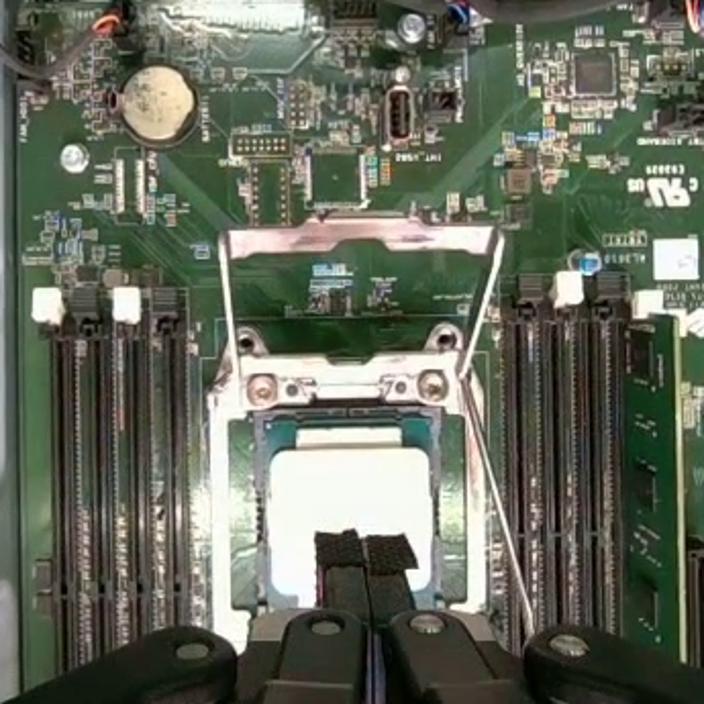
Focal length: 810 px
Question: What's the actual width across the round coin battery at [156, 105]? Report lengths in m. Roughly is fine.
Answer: To grasp the round coin battery at [156, 105], the gripper must open about 0.02 meters.

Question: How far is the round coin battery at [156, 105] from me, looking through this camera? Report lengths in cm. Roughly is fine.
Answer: Relative to the camera, the round coin battery at [156, 105] sits at a depth of 22 centimeters.

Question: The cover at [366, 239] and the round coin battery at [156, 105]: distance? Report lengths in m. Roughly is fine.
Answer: The distance separating the cover at [366, 239] and the round coin battery at [156, 105] is roughly 0.07 meters.

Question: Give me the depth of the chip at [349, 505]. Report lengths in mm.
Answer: The chip at [349, 505] has a depth from the camera of 215 millimeters.

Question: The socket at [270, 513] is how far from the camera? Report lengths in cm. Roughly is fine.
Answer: Looking through the camera, the socket at [270, 513] is about 22 centimeters away.

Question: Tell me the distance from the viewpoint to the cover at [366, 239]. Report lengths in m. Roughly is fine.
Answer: The cover at [366, 239] lies at roughly 0.22 meters from the camera.

